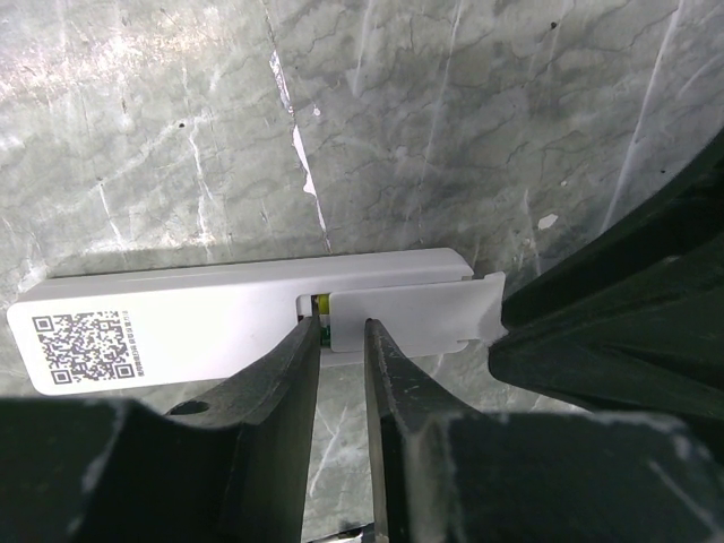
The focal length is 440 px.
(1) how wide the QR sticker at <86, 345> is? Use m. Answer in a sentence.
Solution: The QR sticker at <86, 345> is approximately 0.028m in width.
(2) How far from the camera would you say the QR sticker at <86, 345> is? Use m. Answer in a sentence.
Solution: In camera coordinates, the QR sticker at <86, 345> has a depth of 0.140m.
